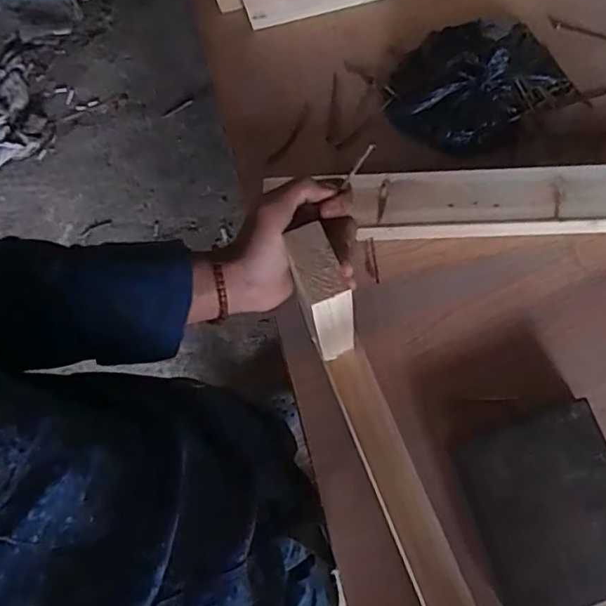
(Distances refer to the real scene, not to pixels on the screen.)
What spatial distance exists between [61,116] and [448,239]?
1.33 m

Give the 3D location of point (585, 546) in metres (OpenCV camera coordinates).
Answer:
(0.245, 0.211, 0.469)

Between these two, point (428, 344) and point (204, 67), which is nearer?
point (428, 344)

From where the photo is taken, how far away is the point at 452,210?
55.6cm

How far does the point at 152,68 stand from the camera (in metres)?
1.56

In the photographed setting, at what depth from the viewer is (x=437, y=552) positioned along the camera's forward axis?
1.476 ft

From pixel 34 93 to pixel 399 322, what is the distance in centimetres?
145.1

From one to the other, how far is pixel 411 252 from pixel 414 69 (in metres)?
0.22

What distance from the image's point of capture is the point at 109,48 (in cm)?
159.6

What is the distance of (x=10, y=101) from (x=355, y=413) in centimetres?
153.3

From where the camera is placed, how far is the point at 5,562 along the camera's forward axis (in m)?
0.22

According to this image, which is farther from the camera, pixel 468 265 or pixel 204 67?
pixel 204 67

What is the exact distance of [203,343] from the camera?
1371mm

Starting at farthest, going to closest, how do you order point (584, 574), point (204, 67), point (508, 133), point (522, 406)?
point (204, 67) > point (508, 133) > point (522, 406) > point (584, 574)

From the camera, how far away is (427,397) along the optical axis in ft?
1.78

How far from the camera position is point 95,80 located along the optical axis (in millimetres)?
1585

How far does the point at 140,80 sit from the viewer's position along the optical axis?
1.56 meters

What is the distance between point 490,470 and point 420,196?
0.27 m

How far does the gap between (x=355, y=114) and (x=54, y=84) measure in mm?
1261

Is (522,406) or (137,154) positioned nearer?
(522,406)

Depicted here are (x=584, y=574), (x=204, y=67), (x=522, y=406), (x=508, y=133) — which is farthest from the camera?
(x=204, y=67)

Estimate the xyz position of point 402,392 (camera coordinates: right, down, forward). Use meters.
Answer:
(0.100, 0.087, 0.547)

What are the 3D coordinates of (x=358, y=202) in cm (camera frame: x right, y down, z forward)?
(5.9, -10.4, 57.2)
